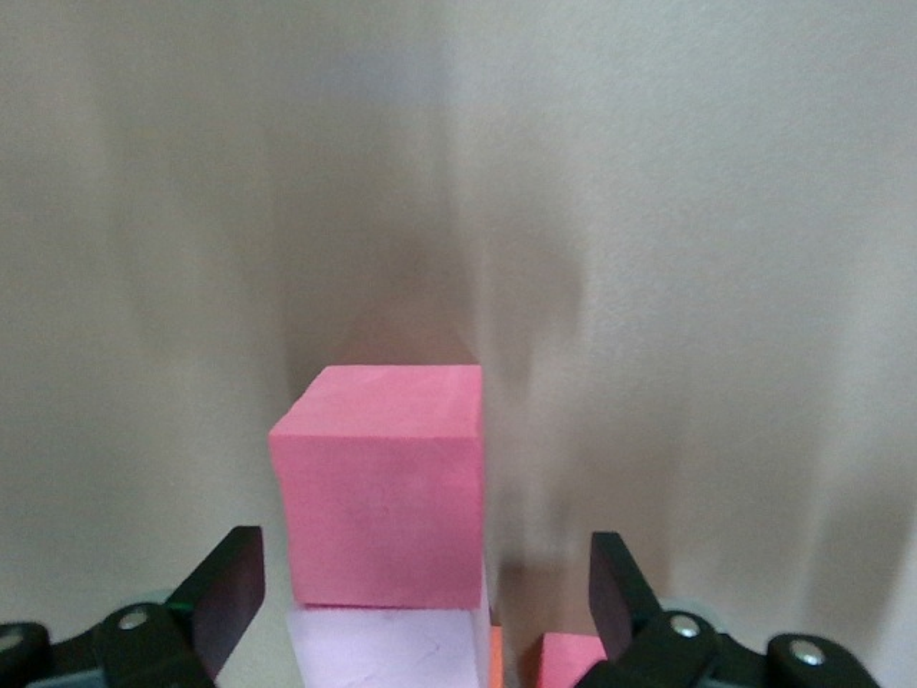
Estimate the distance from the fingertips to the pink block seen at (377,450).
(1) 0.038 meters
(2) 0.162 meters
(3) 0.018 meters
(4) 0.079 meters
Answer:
(1) 0.038 meters
